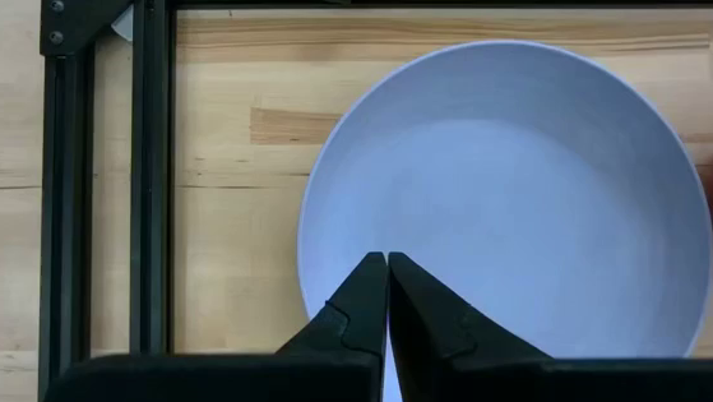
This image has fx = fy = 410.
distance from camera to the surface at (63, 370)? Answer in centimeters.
approximately 24.9 centimeters

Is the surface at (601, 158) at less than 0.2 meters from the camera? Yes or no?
no

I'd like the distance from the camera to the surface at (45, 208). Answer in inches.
approximately 9.9 inches

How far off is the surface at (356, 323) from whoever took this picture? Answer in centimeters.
approximately 6.8 centimeters

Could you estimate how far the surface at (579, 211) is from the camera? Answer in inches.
approximately 11.1 inches

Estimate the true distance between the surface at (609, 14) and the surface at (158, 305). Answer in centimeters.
approximately 36.4 centimeters

